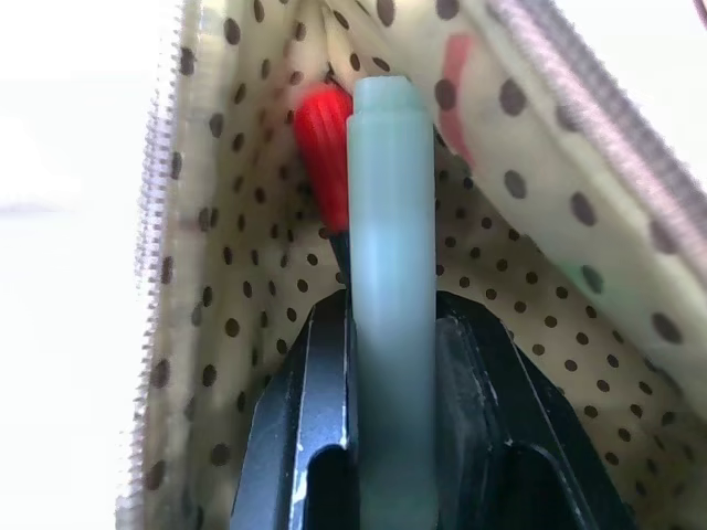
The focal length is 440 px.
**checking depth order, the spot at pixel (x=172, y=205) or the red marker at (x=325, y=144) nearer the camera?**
spot at pixel (x=172, y=205)

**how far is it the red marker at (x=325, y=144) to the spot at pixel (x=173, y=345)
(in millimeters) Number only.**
58

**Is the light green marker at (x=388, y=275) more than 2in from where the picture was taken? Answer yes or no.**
yes

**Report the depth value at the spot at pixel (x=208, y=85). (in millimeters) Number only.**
64

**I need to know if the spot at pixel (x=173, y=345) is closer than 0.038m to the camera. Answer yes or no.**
no

